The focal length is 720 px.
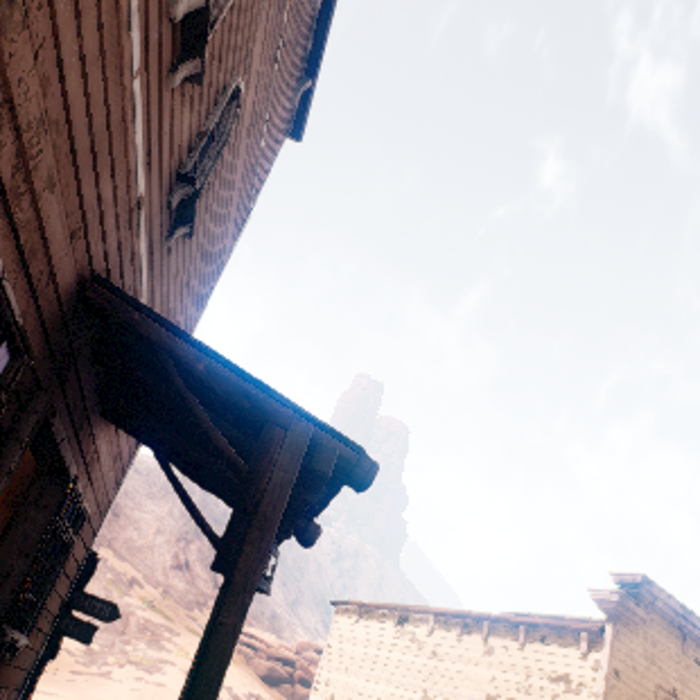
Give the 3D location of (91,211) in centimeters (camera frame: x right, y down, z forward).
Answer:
(-170, -90, 451)

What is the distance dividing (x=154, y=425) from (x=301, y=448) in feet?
8.03

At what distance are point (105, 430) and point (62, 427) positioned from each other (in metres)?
1.99

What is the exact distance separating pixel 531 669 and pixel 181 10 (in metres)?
18.9

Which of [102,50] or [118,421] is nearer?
[102,50]

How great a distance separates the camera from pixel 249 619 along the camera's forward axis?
59.6m

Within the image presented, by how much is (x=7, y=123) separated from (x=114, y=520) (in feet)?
193

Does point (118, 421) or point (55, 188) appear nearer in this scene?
point (55, 188)

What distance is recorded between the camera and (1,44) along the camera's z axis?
9.11 ft

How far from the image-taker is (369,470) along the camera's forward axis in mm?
4837

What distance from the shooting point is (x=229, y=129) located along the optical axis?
7.68 meters

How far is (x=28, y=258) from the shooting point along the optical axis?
3785 millimetres

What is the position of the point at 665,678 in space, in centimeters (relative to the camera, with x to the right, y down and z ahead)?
(786, 845, 1969)

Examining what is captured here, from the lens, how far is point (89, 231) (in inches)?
180

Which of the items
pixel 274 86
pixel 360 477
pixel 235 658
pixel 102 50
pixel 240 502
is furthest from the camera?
pixel 235 658

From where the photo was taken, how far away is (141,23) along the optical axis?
13.8 ft

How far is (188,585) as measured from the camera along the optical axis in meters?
54.3

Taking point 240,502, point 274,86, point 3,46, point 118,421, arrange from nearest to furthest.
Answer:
point 3,46 → point 240,502 → point 118,421 → point 274,86

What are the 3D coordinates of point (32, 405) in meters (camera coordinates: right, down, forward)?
(-2.18, 0.38, 4.66)

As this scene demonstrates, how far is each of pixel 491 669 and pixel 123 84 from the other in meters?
19.6

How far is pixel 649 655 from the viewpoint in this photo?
19.4 m

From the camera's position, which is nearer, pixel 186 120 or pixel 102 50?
pixel 102 50

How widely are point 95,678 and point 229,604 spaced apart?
3319cm
